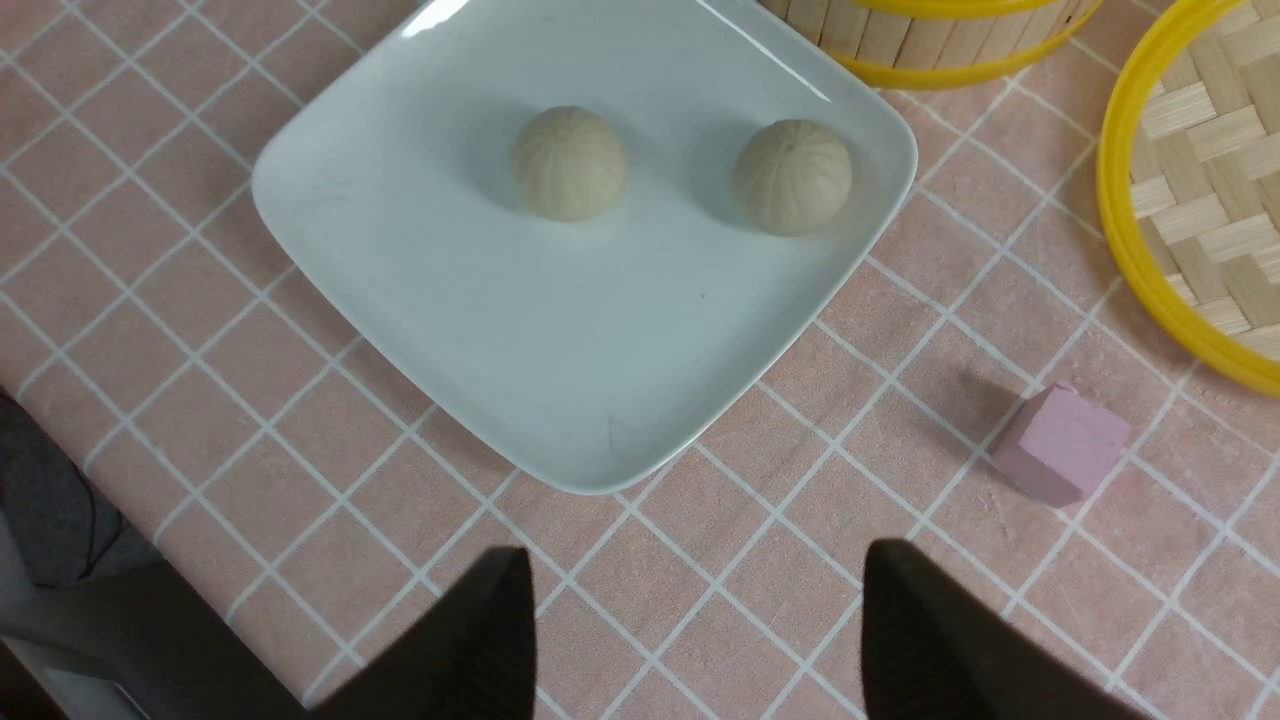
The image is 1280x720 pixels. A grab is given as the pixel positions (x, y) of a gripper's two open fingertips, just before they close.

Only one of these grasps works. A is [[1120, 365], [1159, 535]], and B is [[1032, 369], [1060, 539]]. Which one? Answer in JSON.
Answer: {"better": "B", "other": "misses"}

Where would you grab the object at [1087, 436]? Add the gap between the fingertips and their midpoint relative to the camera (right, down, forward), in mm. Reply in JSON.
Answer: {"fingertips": [[987, 411], [1110, 491]], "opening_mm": 58, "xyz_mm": [164, 31, 385]}

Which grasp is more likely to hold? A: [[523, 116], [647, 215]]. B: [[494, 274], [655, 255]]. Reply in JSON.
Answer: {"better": "A", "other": "misses"}

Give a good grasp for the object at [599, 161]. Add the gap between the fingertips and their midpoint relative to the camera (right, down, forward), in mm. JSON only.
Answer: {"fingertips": [[493, 194], [647, 161]], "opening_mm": 73, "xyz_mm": [-41, -93, 423]}

